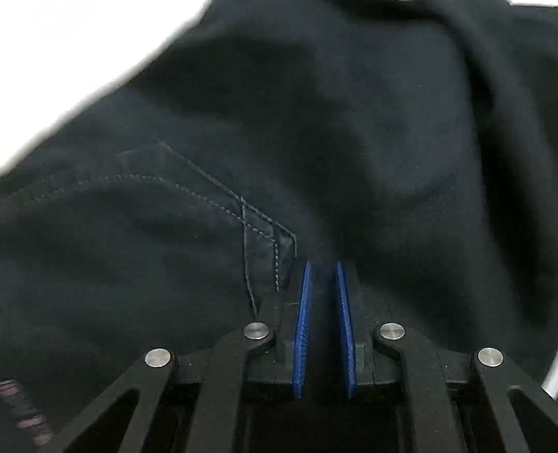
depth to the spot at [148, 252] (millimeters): 132
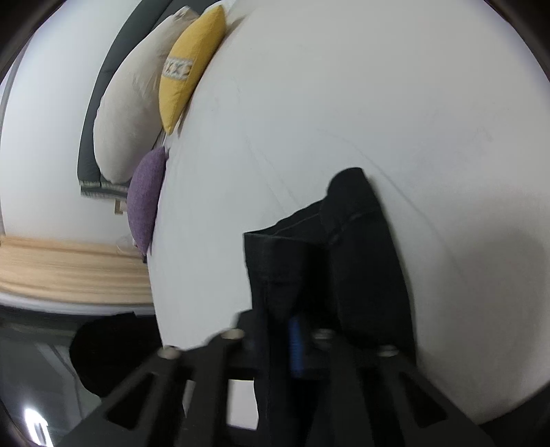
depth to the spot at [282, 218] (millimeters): 161
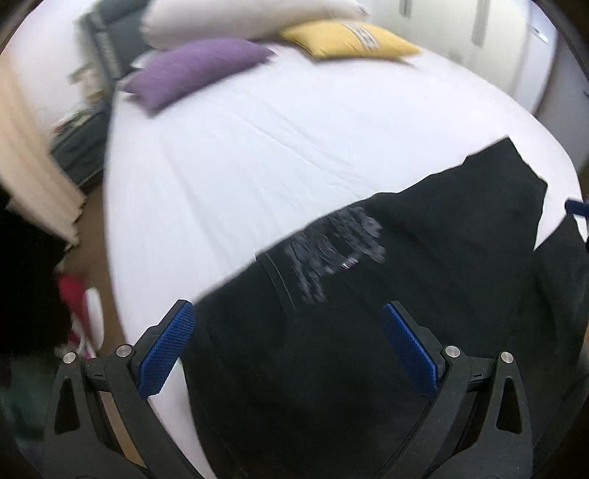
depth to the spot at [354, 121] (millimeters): 408
